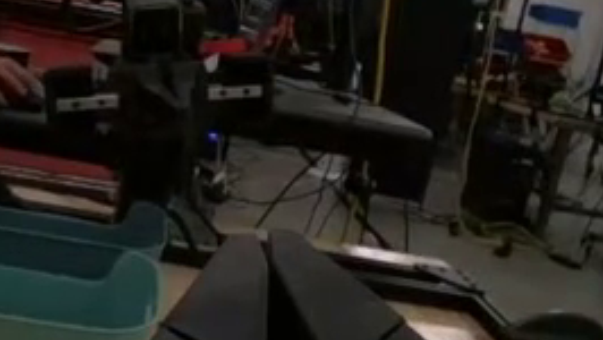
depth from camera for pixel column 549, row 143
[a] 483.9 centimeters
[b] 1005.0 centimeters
a
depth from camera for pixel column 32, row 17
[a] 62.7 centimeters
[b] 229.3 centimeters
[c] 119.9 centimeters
b
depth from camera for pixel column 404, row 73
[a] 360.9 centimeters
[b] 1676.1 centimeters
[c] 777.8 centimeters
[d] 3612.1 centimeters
a
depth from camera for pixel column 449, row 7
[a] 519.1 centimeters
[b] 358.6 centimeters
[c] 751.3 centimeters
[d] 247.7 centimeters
b
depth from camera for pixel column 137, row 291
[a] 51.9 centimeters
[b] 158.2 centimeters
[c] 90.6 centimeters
a
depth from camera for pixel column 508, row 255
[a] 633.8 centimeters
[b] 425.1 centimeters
b
